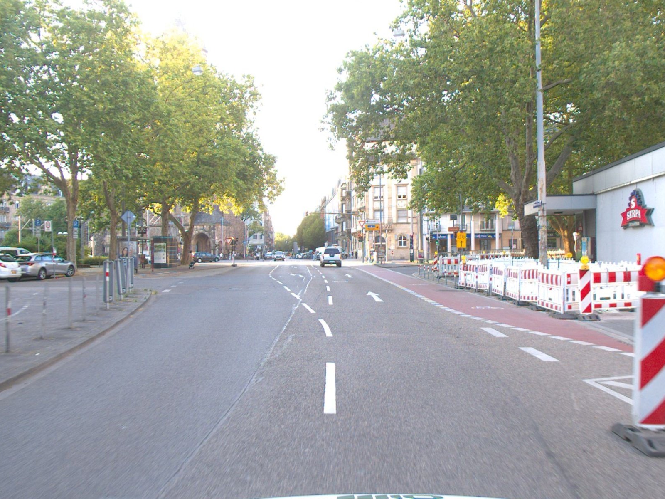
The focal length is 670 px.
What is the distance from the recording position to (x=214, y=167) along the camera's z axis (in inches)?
2416

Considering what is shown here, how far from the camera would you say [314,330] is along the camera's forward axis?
1336 cm

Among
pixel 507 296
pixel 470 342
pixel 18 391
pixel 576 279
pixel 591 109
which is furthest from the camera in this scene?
pixel 591 109

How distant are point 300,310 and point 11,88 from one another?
23464 millimetres

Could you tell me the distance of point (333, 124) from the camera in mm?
38463

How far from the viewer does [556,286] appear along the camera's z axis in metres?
16.8

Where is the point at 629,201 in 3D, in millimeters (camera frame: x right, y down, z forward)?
(10389, -1587, 23124)

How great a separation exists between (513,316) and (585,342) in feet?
15.1

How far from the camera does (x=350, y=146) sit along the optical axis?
3664cm

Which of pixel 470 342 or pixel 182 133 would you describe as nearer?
pixel 470 342

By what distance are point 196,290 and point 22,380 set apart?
1830 cm

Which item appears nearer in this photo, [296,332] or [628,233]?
[296,332]

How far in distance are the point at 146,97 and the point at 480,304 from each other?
95.4ft

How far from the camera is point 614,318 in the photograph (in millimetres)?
15706

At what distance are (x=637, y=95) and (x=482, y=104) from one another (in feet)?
19.4

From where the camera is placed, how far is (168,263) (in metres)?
60.1

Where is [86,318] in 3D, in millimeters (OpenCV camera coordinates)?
(-5168, 1383, 14284)

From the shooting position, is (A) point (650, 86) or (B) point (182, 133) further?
(B) point (182, 133)

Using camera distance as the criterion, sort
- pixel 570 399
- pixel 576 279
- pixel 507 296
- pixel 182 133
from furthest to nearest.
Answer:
pixel 182 133
pixel 507 296
pixel 576 279
pixel 570 399

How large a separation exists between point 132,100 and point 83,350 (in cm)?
3188

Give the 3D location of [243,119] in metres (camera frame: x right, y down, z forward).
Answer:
(-8.54, -11.98, 64.95)

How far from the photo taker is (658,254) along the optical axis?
815 inches

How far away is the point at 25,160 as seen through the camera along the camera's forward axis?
41.1m
